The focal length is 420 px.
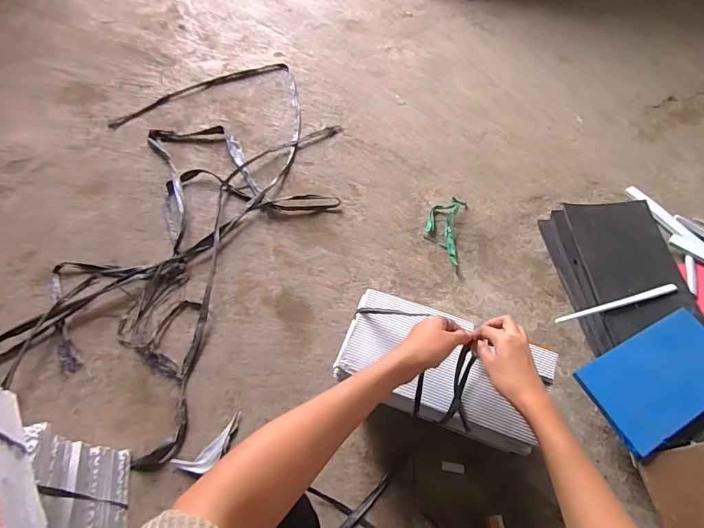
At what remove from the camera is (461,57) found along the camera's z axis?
4.175 feet

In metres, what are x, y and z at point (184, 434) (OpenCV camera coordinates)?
(-0.262, 0.271, 0.703)

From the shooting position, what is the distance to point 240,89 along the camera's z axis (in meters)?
1.198

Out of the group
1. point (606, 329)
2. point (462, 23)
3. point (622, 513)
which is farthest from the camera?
point (462, 23)

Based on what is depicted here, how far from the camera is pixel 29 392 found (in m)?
0.747

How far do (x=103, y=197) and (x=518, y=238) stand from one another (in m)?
0.915

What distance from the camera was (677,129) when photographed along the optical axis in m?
1.085

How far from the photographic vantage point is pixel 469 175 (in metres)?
0.993

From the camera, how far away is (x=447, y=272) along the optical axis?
33.77 inches

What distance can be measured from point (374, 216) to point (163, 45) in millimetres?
891

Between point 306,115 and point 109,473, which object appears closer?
point 109,473

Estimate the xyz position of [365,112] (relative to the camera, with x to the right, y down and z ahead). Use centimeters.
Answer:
(3.9, -40.6, 113.4)

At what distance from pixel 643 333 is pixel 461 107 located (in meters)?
0.756

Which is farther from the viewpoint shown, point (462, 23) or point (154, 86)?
point (462, 23)

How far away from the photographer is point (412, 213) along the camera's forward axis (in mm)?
941

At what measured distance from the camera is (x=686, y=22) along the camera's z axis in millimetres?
1307

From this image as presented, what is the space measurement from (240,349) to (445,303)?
0.392m

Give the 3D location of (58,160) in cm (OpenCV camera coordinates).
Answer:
(-67.0, -23.8, 105.3)

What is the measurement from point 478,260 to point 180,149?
29.76 inches

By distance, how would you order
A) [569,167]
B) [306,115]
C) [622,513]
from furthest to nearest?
[306,115] → [569,167] → [622,513]

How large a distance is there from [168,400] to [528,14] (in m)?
1.577

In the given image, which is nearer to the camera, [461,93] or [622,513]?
[622,513]

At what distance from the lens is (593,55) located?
1.280m
